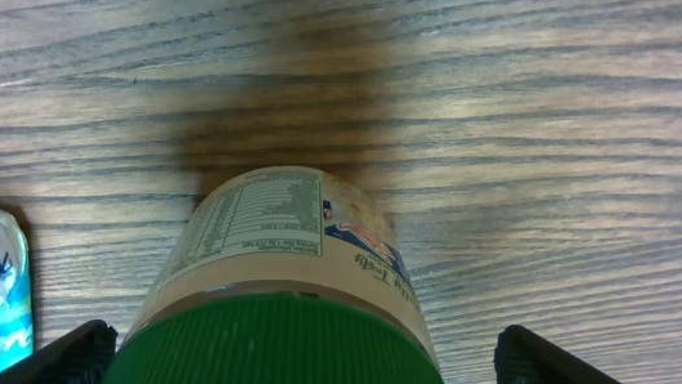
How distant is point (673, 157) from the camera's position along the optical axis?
0.131 m

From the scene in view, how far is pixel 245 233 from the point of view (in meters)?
0.084

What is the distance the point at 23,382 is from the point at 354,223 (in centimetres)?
6.8

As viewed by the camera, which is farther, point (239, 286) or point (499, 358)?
point (499, 358)

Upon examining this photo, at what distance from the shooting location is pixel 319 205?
0.098m

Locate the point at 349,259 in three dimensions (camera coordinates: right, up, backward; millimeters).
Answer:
(2, -13, -82)

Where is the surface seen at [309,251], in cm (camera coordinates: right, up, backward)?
(-0.6, -1.1, -7.9)

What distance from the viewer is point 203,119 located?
115 mm

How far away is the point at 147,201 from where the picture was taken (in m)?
0.124

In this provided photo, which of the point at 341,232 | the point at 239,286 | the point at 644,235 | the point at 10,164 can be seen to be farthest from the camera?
the point at 644,235

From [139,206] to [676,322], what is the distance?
0.194m

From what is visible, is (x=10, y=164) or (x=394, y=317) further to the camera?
(x=10, y=164)

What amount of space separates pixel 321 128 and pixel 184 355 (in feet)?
0.246

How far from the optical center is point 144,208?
12.5cm

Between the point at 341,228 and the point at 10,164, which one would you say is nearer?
the point at 341,228

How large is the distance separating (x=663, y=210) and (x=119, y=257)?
6.96 inches

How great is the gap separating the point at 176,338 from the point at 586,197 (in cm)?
12.7

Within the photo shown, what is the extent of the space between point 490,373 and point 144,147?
14.9cm

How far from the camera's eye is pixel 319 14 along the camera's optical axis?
0.350 feet

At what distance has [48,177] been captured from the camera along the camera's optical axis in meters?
0.119

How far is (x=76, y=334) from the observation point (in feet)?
0.262

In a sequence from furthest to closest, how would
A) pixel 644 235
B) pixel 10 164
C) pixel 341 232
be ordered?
pixel 644 235, pixel 10 164, pixel 341 232

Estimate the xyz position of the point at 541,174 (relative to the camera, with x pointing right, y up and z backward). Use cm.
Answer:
(6.1, 0.5, -13.1)
